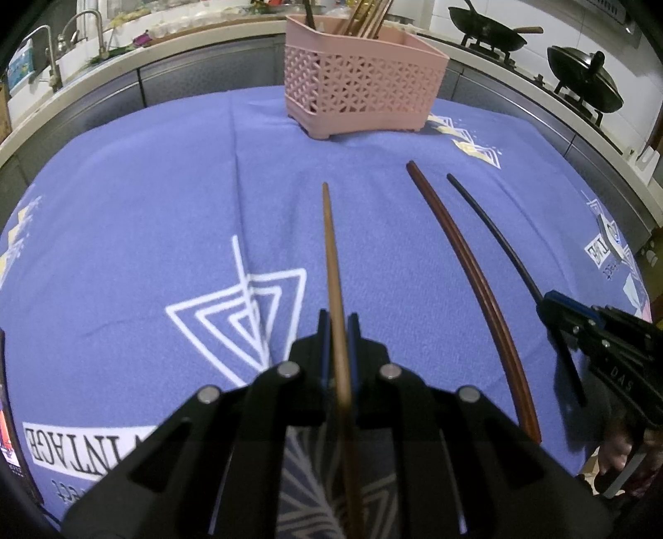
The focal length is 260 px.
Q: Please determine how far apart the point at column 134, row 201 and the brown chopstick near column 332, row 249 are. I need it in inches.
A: 6.5 in
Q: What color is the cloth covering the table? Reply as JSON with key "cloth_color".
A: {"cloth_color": "blue"}
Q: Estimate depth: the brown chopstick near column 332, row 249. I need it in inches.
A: 5.8 in
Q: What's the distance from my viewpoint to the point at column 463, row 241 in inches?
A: 6.6 in
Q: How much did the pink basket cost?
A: I can't tell the basket's price from the photo.
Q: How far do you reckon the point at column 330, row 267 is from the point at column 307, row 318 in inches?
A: 1.2 in
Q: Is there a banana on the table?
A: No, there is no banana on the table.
